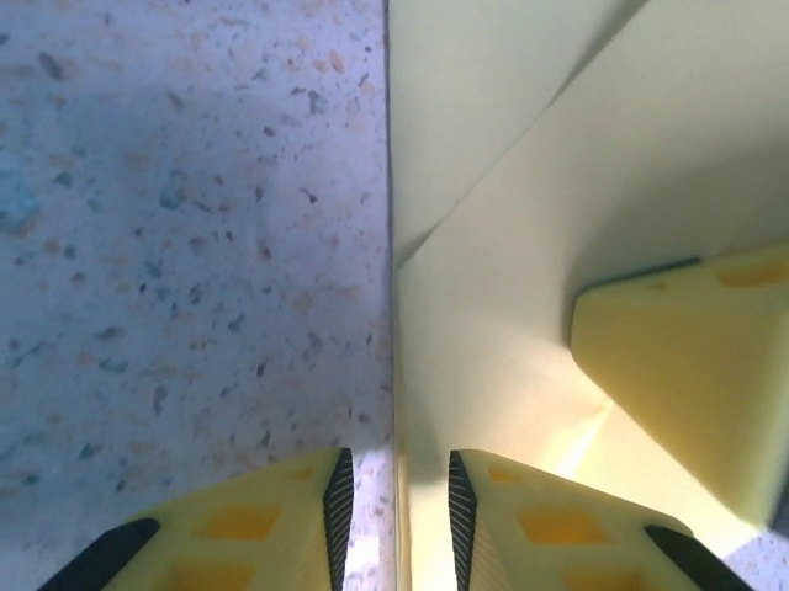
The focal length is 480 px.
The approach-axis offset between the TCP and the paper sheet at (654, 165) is 5 centimetres.
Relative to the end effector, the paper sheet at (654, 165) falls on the right.
